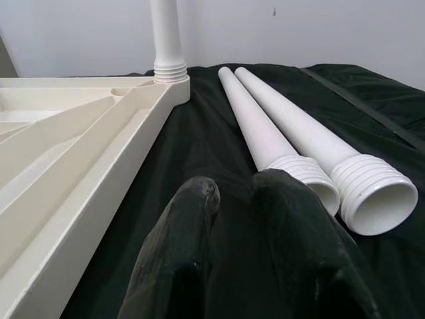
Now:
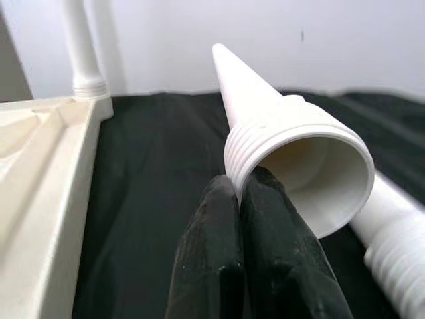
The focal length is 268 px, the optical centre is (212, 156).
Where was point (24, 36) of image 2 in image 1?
out of view
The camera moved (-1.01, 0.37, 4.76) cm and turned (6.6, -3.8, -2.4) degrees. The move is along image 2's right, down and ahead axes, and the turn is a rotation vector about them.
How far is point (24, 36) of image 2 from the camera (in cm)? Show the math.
Same point in image 1: out of view, so can't triangulate
Estimated depth ≈ 43.8 cm
